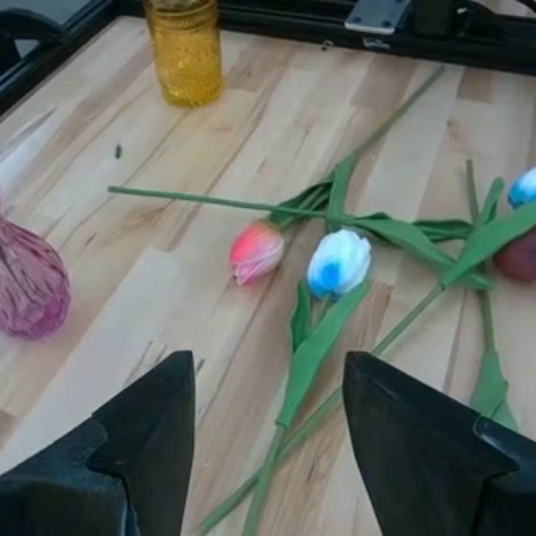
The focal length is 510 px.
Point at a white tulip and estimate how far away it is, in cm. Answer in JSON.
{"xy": [341, 259], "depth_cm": 32.0}
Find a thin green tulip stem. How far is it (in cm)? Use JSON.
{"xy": [254, 517], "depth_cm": 26.0}
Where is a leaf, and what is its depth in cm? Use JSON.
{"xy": [309, 353], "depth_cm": 29.7}
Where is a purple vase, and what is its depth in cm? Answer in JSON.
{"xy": [16, 289], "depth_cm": 29.5}
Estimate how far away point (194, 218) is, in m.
0.397
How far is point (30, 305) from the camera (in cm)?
30.2
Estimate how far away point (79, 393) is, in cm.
31.1
